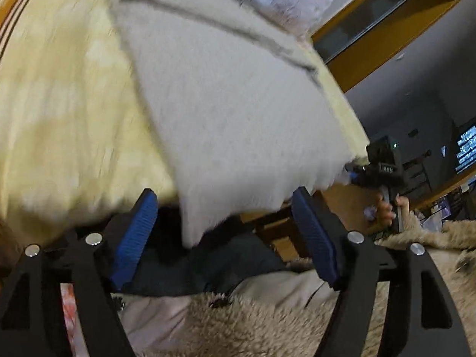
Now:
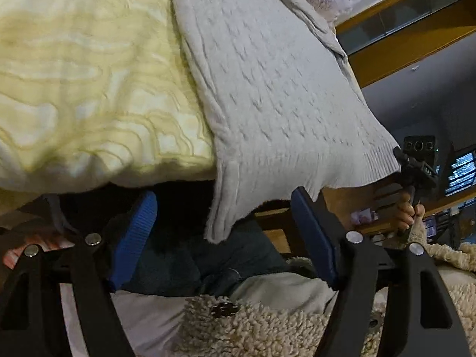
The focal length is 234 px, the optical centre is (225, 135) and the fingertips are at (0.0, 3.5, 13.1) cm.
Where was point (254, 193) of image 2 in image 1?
[212, 208]
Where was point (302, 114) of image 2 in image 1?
[260, 139]
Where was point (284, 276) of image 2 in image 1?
[276, 274]
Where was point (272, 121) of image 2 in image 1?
[227, 153]
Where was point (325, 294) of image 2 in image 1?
[308, 287]
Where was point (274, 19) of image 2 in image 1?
[232, 59]
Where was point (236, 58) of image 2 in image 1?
[192, 112]
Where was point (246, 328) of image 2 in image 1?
[237, 315]
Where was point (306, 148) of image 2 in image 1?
[261, 169]
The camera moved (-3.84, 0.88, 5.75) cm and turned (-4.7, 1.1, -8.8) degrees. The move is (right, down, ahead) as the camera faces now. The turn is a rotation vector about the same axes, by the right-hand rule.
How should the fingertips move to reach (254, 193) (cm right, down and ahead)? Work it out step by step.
Match in image 1: (212, 208)
Lens distortion: small
With the camera's turn undone = (212, 208) rotated by (4.7, -1.1, 8.8) degrees = (198, 184)
Disparity in x = 198 − 254 = -56 px
Pixels from centre = 198 − 225 = -27 px
Depth = (focal length × move right − pixels from centre × move ahead) / disparity = (234 × (-3.84) − (-27) × 5.75) / (-56) = (-898.56 − (-155.25)) / (-56) = -743.31 / (-56) = 13.3 cm
Right of the camera = (x − centre x) × depth / focal length = (254 − 225) × 13.3 / 234 = 1.6 cm
Down from the camera = (y − centre y) × depth / focal length = (193 − 135) × 13.3 / 234 = 3.3 cm
Offset = (right, down, depth) − fingertips = (1.6, 3.3, 13.3) − (0.0, 3.5, 13.1) = (1.6, -0.2, 0.2) cm
Between the fingers? yes
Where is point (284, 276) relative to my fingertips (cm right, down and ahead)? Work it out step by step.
Match in image 1: (276, 274)
Lens distortion: too large to triangulate
Estimated depth ≈ 27.1 cm
Right of the camera ≈ 8.0 cm
Down from the camera ≈ 19.4 cm
Offset = (right, down, depth) − fingertips = (8.0, 19.4, 27.1) − (0.0, 3.5, 13.1) = (8.0, 15.9, 14.0) cm
Between the fingers? no
